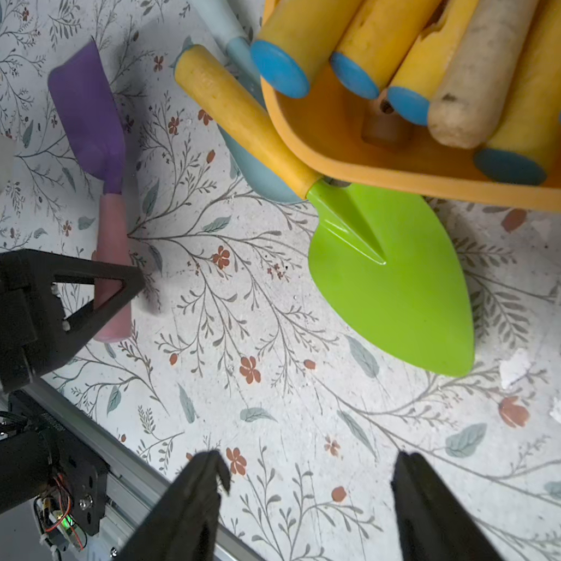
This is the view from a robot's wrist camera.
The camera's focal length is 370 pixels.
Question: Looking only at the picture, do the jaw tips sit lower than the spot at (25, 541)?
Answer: no

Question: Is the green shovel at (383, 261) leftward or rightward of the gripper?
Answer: right

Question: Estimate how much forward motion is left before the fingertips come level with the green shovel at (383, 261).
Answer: 112 millimetres

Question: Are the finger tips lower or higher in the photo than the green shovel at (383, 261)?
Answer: lower

